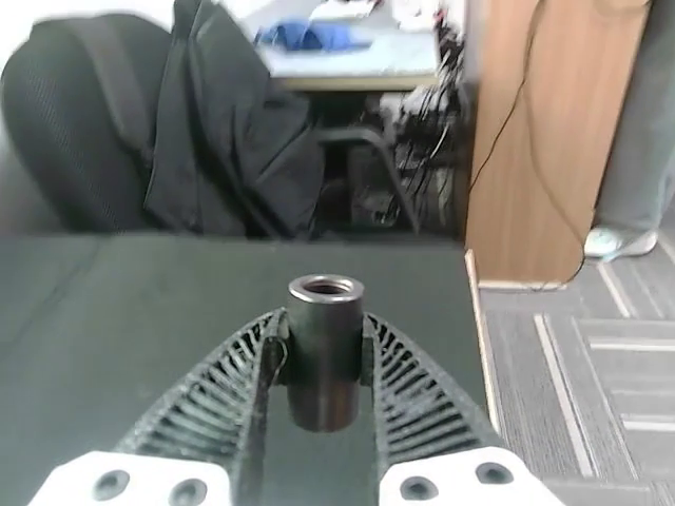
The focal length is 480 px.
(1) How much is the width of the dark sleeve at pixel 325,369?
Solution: It's about 1.8 cm across.
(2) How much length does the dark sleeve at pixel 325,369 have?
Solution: Somewhere around 4.1 cm.
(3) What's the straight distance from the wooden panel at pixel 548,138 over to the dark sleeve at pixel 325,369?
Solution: The distance is about 99.9 cm.
